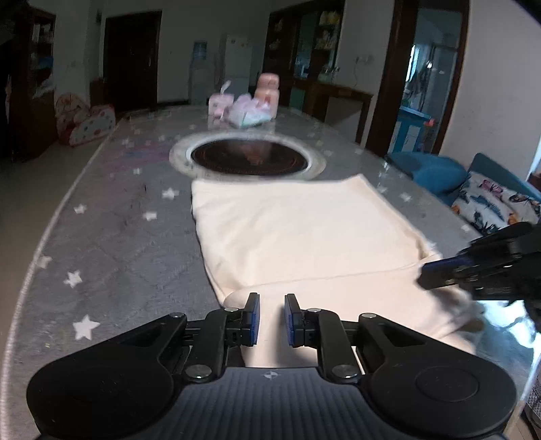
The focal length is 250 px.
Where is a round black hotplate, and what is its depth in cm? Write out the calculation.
Pixel: (228, 156)
Endpoints: (191, 155), (306, 159)
Size in pixels = √((306 - 191)² + (159 - 155)²) = 115 px
Real size ≈ 23.6 cm
Depth = focal length · real size / size in pixels = 250 · 23.6 / 115 = 51.3 cm
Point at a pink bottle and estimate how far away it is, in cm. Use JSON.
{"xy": [267, 92], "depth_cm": 71.0}
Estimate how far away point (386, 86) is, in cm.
197.8
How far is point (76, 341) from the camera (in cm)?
14.8
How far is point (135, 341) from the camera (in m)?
0.070
